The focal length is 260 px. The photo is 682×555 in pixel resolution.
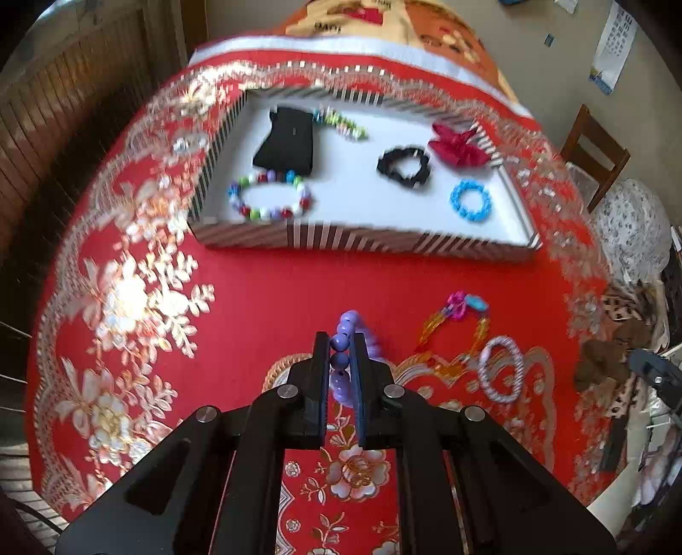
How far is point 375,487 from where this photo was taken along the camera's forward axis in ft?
0.483

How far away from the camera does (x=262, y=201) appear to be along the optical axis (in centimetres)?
22.8

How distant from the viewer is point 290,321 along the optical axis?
191 mm

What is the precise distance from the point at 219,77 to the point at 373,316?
16.87 inches

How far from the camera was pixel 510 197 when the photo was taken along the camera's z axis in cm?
25.8

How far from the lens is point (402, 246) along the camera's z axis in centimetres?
21.3

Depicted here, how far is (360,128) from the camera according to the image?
0.926ft

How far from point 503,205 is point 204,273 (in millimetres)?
336

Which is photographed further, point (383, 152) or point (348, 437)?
point (383, 152)

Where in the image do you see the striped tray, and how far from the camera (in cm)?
(367,241), 20.4 cm

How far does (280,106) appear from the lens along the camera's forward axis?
257mm

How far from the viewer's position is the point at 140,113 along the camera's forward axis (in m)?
0.274

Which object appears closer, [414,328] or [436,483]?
[436,483]

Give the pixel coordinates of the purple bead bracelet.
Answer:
[341, 341]

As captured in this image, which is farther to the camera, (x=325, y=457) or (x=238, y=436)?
(x=325, y=457)

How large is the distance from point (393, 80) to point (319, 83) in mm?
120

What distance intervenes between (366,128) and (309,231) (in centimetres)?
20.1

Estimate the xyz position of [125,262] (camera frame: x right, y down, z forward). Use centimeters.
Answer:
(-20.0, -1.7, 18.8)

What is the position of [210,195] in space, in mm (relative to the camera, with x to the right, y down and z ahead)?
(-114, -75, 208)
